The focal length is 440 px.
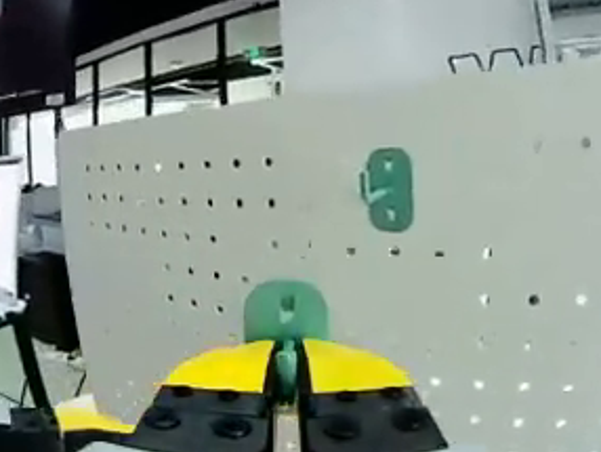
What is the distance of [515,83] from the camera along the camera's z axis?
0.191 m

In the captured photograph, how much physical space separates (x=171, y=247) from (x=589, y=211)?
28.0 centimetres

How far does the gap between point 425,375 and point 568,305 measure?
0.089m

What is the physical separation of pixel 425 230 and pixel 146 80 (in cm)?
456.6

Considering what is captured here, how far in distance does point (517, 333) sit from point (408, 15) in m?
2.691

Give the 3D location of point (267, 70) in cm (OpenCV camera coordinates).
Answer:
(-26.9, -129.5, 354.4)

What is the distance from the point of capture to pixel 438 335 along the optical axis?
9.30 inches

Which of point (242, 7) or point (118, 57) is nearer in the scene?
point (242, 7)

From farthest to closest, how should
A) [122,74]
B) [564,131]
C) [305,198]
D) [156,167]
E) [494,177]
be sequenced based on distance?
[122,74] > [156,167] > [305,198] > [494,177] > [564,131]

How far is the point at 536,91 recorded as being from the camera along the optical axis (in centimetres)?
18.7

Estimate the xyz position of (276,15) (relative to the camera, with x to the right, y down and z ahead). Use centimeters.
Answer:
(-19.2, -172.3, 336.6)

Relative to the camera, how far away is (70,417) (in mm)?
181

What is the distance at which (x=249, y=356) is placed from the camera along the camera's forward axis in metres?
0.103

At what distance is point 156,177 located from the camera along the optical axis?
326mm

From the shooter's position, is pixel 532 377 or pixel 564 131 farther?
pixel 532 377

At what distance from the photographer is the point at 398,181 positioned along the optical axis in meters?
0.232

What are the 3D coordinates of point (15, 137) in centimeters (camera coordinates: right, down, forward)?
(-381.1, -101.1, 498.9)

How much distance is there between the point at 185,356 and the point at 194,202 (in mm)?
131

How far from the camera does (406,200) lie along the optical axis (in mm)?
232

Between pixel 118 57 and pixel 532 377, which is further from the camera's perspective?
pixel 118 57

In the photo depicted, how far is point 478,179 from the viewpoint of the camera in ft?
0.690

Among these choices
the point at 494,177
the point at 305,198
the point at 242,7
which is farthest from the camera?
the point at 242,7

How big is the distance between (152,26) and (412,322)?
4.540 m
